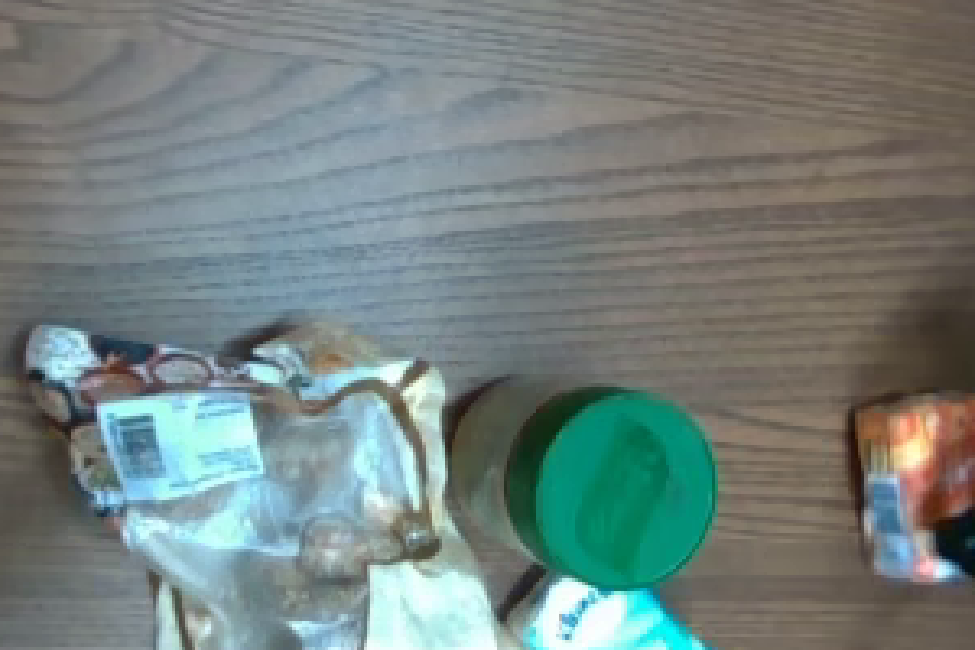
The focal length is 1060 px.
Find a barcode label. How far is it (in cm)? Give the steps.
Location: (183, 446)
Opposite edges: (110, 454), (255, 434)
Size in the image = sqrt((255 - 110)^2 + (454 - 434)^2) = 146 px
Actual size: about 4.8 cm
Distance = focal length * actual size / size in the image = 1060 * 4.8 / 146 = 34.8 cm
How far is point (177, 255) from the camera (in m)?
0.383
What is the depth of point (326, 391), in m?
0.358
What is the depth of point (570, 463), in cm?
33.5
